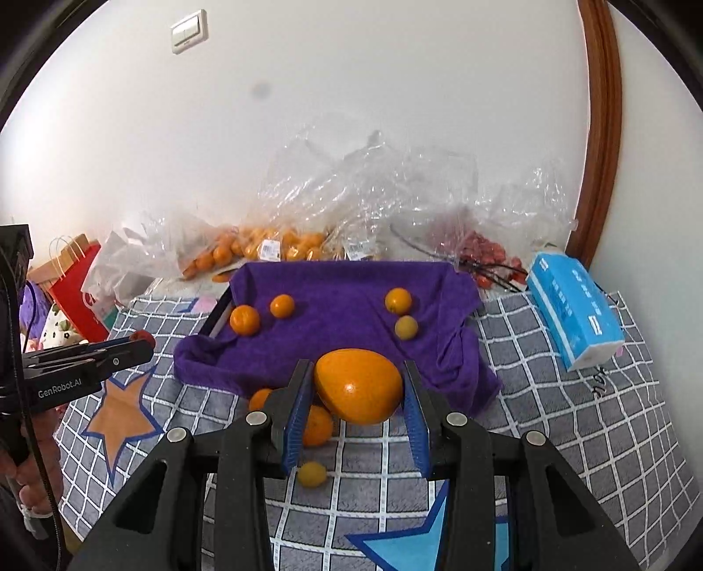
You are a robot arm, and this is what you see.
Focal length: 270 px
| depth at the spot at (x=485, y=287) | 0.368 metres |
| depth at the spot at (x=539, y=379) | 0.238 metres |
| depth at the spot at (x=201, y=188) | 0.493 metres |
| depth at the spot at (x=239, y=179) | 0.480 metres |
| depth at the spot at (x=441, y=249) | 0.380 metres |
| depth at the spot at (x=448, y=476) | 0.064 metres |
